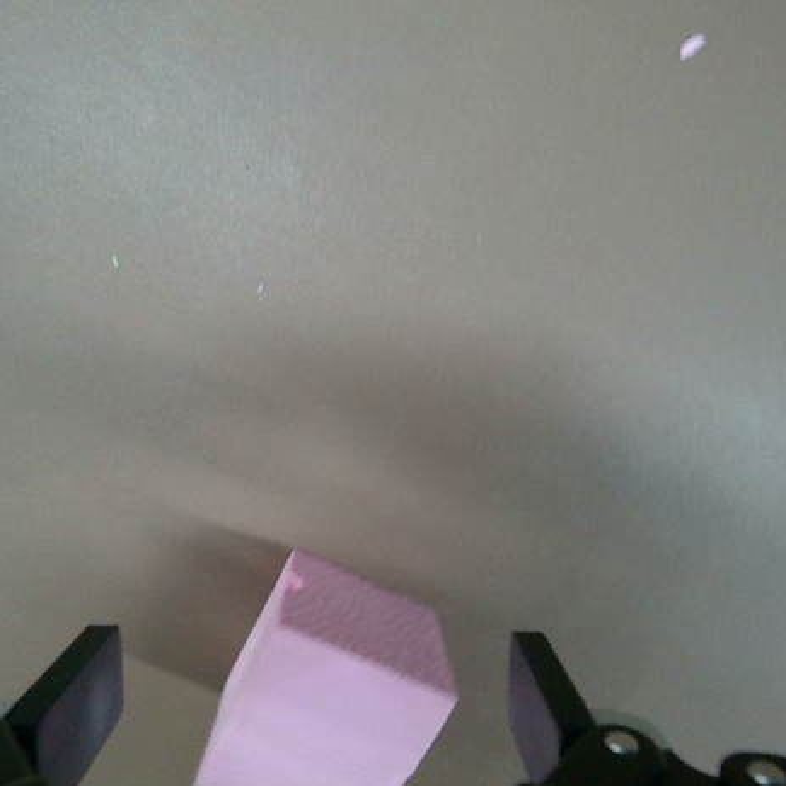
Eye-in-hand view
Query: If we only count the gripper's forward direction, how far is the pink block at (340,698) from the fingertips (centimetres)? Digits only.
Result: 3.2
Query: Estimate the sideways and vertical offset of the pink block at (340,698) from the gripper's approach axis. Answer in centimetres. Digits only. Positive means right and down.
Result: (0.5, 2.6)
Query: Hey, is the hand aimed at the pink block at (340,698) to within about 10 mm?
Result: no
